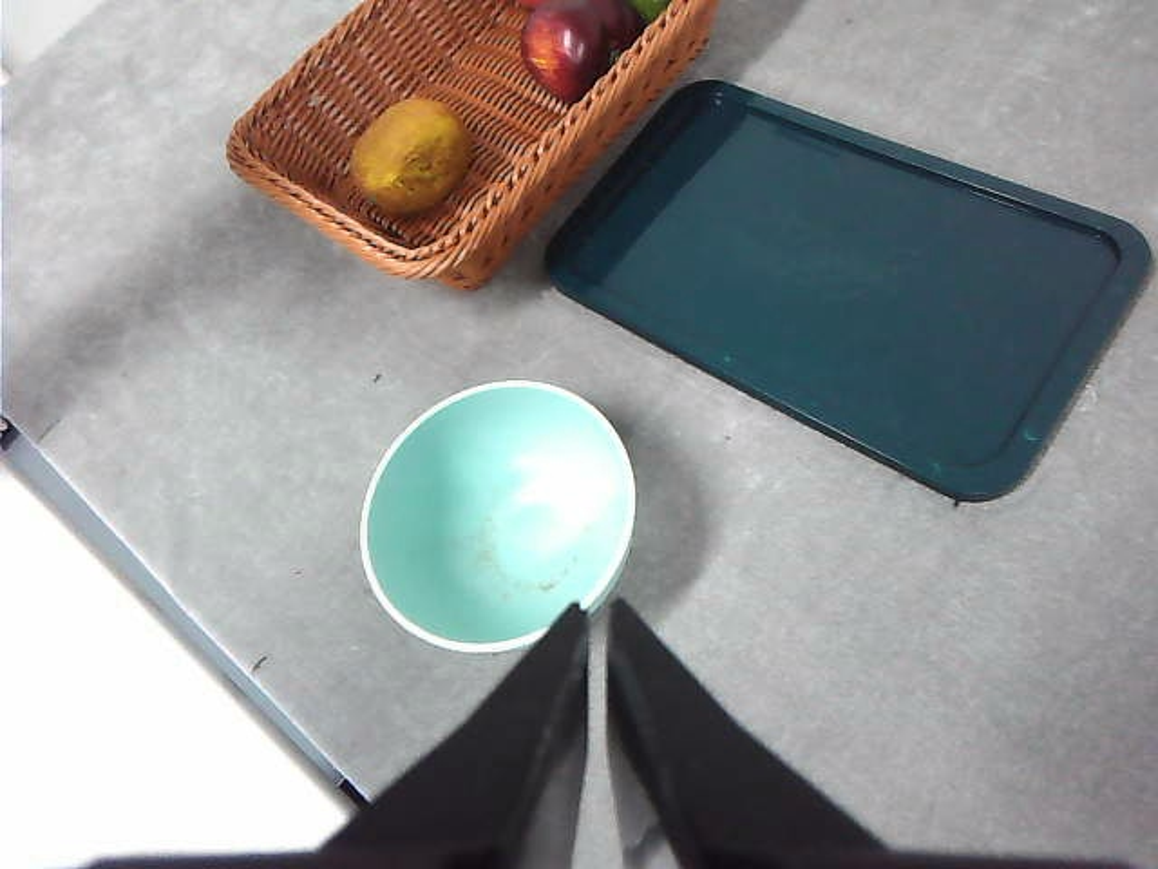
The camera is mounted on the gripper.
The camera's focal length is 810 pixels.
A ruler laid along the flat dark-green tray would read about 10.7 in.
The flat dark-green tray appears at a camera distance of 16.2 in.
